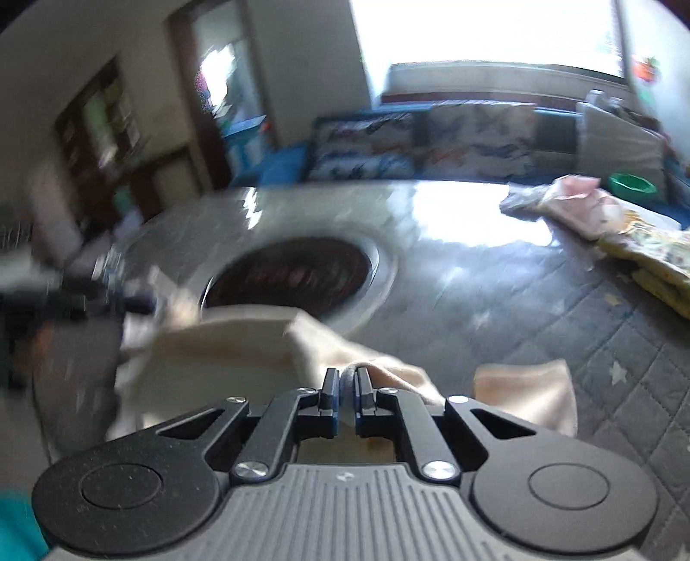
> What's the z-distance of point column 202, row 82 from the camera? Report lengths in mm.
around 2167 millimeters
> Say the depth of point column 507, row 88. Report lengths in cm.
around 181.0 centimeters
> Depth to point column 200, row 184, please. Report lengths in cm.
around 264.7 centimeters
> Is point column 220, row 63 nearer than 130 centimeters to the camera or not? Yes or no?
no
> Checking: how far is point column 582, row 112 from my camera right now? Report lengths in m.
around 1.183 meters
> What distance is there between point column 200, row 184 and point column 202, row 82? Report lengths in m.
around 0.979 meters
